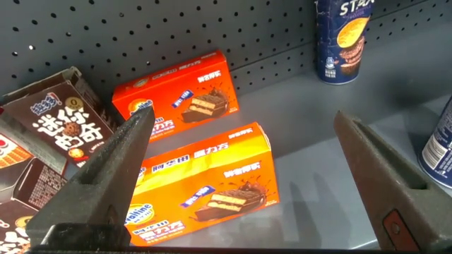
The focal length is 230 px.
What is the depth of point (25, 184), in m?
0.168
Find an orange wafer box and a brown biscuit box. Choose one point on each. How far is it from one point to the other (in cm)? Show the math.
Orange wafer box: at (206, 183), depth ~ 21.7 cm
Brown biscuit box: at (55, 106), depth ~ 30.4 cm
Difference across the image ~ 22.3 cm
Depth difference = 30.4 - 21.7 = 8.7 cm
Straight-line distance = sqrt(difference across the image**2 + depth difference**2) = sqrt(22.3**2 + 8.7**2) = 23.9 cm
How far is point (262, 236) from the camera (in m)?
0.252
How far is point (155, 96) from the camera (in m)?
0.342
